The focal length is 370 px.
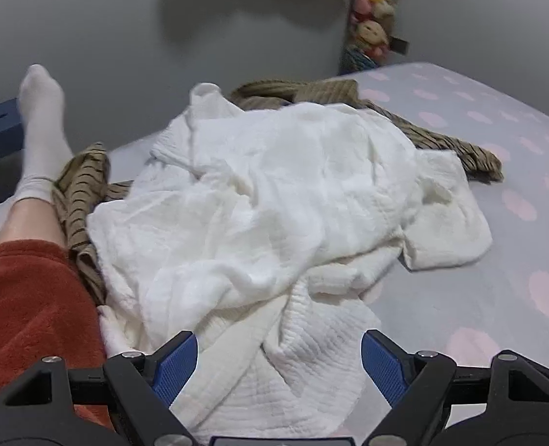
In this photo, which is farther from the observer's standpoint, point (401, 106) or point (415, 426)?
point (401, 106)

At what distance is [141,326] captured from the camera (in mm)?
248

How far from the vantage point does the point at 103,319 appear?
0.248 meters

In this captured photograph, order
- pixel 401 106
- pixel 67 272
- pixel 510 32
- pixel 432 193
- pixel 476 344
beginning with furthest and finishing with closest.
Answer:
pixel 510 32, pixel 401 106, pixel 432 193, pixel 476 344, pixel 67 272

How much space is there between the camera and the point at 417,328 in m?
0.298

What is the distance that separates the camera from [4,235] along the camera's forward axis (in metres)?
0.273

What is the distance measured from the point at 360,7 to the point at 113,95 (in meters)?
1.570

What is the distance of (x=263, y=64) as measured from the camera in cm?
172.4

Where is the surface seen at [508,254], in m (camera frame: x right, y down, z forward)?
(0.296, 0.037, 0.380)

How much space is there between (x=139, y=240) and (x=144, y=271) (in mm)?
35

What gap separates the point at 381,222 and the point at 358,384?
159 mm

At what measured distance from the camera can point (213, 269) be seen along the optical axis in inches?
10.24

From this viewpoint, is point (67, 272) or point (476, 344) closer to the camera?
point (67, 272)

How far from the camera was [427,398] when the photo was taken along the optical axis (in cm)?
7.0

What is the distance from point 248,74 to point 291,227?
159.8 cm

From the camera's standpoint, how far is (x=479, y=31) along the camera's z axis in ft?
5.126

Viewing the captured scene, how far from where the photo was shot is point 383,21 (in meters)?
1.909

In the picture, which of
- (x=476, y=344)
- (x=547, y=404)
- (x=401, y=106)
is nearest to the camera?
(x=547, y=404)

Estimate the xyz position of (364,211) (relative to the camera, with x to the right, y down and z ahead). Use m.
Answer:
(0.090, -0.012, 0.349)

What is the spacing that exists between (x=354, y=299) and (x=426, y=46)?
2.158 meters

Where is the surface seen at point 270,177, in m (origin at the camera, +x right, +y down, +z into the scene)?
(-0.004, -0.043, 0.335)

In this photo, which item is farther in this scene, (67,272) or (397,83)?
(397,83)

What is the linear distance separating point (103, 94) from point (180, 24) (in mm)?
428
